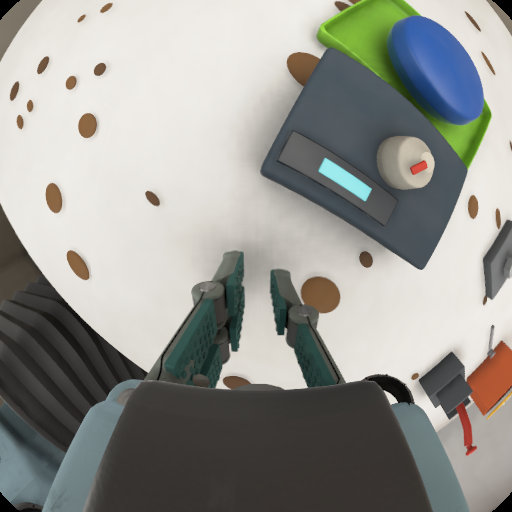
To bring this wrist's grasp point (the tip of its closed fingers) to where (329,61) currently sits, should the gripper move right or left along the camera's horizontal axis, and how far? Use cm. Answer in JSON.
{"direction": "right", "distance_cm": 3.8}

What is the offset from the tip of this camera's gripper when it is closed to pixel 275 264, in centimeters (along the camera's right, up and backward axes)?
(1.5, 1.7, -3.6)

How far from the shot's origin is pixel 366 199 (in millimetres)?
96

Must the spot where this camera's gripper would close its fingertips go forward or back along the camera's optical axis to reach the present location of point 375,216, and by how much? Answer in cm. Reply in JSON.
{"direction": "back", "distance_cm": 3.1}

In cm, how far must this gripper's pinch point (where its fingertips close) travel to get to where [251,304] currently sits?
5.3

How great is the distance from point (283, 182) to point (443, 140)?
11.6 centimetres

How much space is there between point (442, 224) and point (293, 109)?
0.121 metres

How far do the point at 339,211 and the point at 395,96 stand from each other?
81 mm

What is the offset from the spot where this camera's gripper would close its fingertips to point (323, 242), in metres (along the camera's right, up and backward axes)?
(0.053, 0.034, -0.029)

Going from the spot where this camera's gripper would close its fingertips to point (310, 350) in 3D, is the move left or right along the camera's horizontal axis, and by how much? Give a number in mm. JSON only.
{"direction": "right", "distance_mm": 20}

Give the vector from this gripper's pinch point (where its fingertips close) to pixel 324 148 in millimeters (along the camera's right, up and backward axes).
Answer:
(32, 75, 43)

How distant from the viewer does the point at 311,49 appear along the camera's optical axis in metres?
0.103

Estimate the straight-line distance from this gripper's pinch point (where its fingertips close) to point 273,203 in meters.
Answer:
0.066

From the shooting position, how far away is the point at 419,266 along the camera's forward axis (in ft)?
0.372

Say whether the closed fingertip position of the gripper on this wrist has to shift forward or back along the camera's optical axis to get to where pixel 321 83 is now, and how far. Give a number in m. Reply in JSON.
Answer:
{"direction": "back", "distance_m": 0.053}

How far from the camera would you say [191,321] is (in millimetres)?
69

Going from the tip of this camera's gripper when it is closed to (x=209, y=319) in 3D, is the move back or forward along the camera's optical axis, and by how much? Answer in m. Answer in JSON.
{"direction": "back", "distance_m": 0.052}

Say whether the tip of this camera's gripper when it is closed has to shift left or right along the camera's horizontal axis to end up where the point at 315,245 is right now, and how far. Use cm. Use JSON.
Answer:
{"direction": "right", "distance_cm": 4.6}

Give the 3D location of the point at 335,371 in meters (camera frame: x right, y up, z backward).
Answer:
(0.027, -0.040, -0.061)

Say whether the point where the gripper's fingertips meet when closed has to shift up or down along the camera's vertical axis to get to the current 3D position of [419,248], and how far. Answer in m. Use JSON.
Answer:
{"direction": "up", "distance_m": 0.029}
